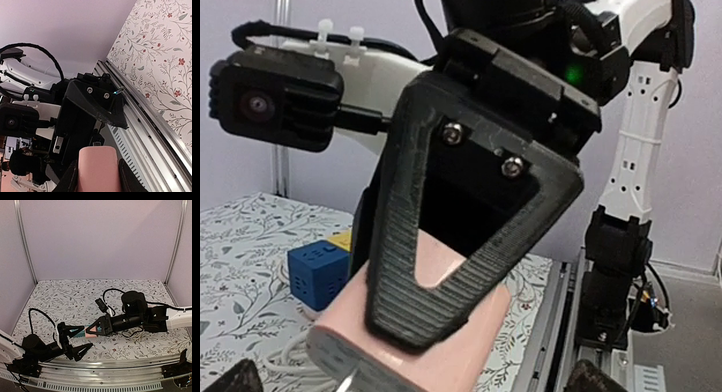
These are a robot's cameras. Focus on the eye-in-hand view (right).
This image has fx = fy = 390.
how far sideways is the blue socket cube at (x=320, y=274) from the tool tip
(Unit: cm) 10.7 cm to the left
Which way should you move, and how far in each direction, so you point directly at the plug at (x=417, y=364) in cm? 0.1 cm to the right, 1.6 cm up
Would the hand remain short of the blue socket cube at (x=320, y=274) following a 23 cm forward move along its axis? yes
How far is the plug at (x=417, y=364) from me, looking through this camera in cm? 8.1 cm
